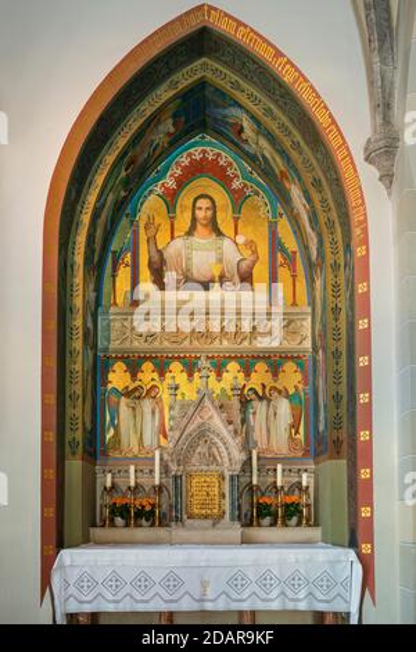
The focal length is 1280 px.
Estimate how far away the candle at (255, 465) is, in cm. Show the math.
Edges: (254, 448), (254, 485)
Real size ≈ 40.3 cm
Apparent size = 485 - 448 = 37 px
Depth = focal length × real size / apparent size = 1280 × 40.3 / 37 = 1394.2 cm
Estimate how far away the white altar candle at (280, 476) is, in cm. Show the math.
Edges: (279, 463), (279, 487)
Real size ≈ 25.5 cm
Apparent size = 487 - 463 = 24 px
Depth = focal length × real size / apparent size = 1280 × 25.5 / 24 = 1360.0 cm
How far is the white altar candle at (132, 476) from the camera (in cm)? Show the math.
Edges: (132, 464), (132, 488)
Real size ≈ 26.1 cm
Apparent size = 488 - 464 = 24 px
Depth = focal length × real size / apparent size = 1280 × 26.1 / 24 = 1392.0 cm
